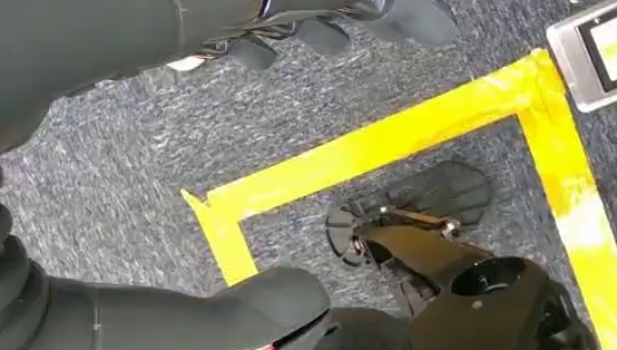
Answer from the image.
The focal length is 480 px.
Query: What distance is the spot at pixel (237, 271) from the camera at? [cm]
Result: 81 cm
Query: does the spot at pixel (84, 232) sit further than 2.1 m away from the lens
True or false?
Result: false
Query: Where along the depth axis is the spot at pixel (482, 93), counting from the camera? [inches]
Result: 25 in
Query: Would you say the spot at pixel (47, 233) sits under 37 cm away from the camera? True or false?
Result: false
